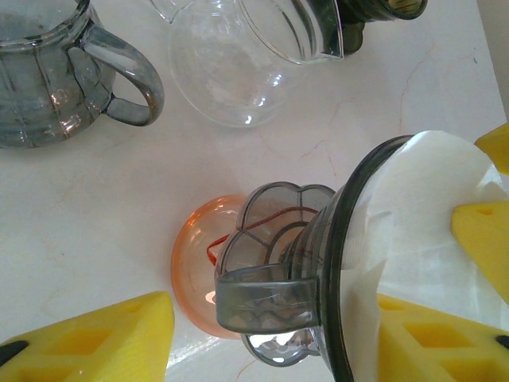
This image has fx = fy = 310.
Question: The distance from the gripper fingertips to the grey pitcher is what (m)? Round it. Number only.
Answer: 0.13

